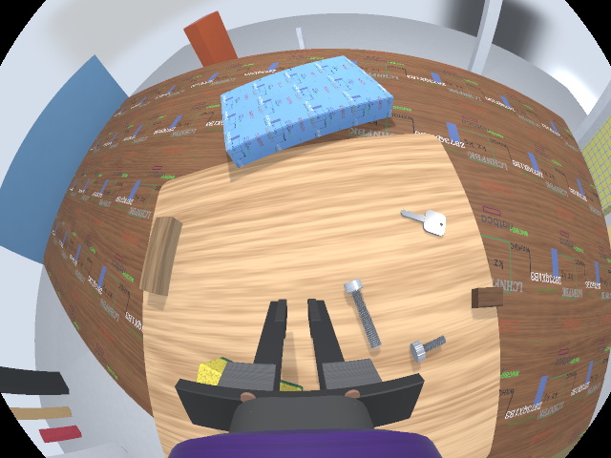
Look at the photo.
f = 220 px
Query: Check if the book at (299, 107) is closer to camera than the bolt at (364, 313). (yes/no)
Result: No.
Query: Estimate how far from the lens the spot at pixel (205, 174) is.
Result: 26.8 cm.
Query: In this picture, how far from the camera is the spot at pixel (256, 417)?
Result: 4.2 cm.
Query: What's the camera's distance to the block at (487, 297)?
Result: 14.3 cm.
Query: What depth would a depth sensor at the camera report for the key at (429, 220)?
Result: 19.1 cm.
Query: how far past the spot at pixel (389, 237) is the spot at pixel (283, 194), depth-wise
Result: 3.7 cm.
Query: I'm wondering how far the book at (299, 107) is from the bolt at (364, 313).
Result: 23.8 cm.
